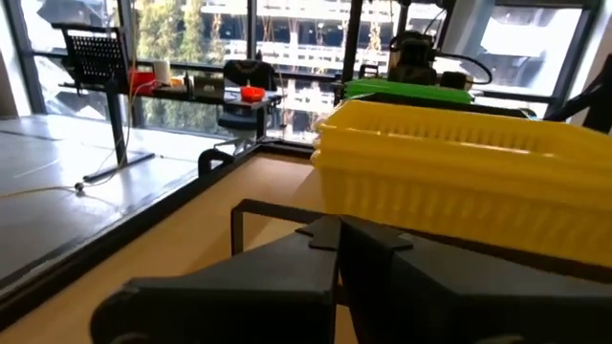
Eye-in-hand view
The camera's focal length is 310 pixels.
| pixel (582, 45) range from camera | 2793 millimeters |
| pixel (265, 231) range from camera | 454 millimeters |
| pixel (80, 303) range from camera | 309 millimeters |
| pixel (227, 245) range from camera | 432 millimeters |
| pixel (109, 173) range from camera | 2861 millimeters |
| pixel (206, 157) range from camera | 704 millimeters |
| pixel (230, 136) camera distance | 3535 millimeters |
